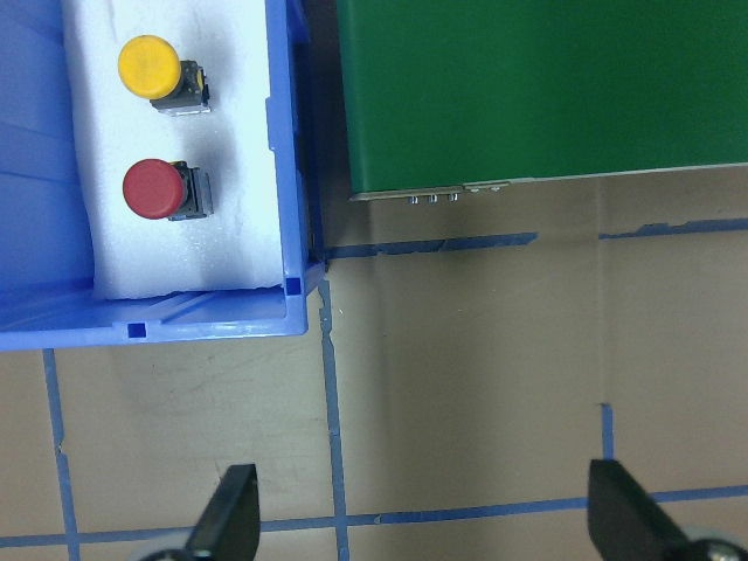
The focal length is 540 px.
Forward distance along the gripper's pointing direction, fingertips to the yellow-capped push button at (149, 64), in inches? About 7.8 in
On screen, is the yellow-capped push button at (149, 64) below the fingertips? No
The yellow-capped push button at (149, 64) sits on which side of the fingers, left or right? Left
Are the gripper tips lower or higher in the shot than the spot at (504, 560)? Higher
